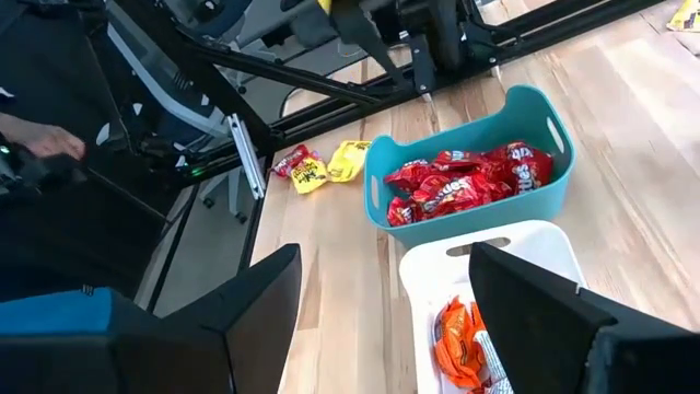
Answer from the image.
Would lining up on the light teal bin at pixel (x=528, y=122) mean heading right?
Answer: yes
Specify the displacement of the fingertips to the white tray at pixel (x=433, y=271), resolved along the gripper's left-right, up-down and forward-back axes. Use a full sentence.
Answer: To bring the fingertips to the white tray at pixel (x=433, y=271), the gripper must move 63 mm right, 132 mm down and 200 mm forward.
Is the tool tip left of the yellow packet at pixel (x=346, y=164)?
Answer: no
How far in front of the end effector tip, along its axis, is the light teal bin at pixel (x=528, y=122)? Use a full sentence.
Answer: Counting only the direction the gripper points, the light teal bin at pixel (x=528, y=122) is ahead of the jaw tips by 305 mm.
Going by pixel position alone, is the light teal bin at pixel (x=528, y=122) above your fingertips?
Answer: Yes.
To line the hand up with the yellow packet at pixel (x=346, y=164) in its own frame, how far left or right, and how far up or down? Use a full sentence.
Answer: In the tool frame, pointing the fingers straight at the yellow packet at pixel (x=346, y=164) calls for a shift of 29 mm left and 89 mm down.
